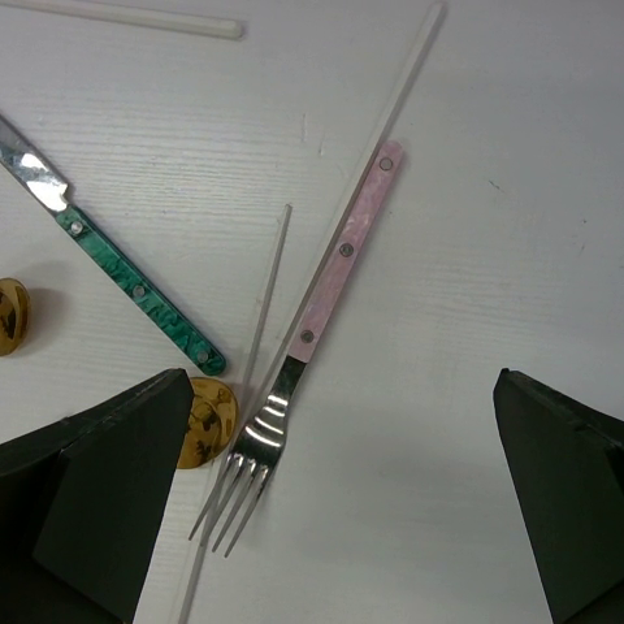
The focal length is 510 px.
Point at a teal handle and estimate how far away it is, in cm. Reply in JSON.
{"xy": [78, 226], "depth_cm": 25.9}
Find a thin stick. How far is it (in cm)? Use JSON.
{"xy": [211, 26], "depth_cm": 25.9}
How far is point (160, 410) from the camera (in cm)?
12.7
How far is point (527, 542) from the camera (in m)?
0.255
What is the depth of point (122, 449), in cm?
10.6
